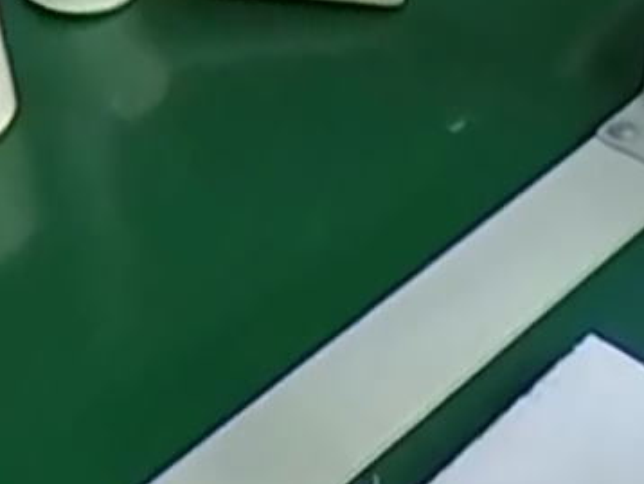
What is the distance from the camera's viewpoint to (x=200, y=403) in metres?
0.69

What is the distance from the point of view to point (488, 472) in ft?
1.23

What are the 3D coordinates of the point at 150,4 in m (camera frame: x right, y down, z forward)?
(-0.073, -0.101, 0.580)

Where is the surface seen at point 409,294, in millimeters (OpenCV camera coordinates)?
(28, 17, 436)

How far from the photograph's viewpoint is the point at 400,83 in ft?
1.96

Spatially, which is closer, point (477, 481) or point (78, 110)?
point (477, 481)

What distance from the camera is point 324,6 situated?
1.868 feet

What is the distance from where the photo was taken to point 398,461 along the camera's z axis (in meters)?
0.39

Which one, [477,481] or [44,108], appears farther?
[44,108]

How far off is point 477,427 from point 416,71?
234 millimetres

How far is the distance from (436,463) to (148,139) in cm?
28.7

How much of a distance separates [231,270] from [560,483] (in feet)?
1.05

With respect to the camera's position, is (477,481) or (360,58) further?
(360,58)

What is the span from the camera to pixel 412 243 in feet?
2.13

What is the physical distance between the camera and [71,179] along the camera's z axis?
0.62 meters

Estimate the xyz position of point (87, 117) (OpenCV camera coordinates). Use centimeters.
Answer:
(-10.5, -5.5, 60.7)

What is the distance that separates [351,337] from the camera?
423 millimetres

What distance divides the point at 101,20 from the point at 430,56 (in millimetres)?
141

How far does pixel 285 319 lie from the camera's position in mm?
678

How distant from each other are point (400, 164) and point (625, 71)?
0.14 metres

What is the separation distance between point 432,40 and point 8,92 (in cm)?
17.9
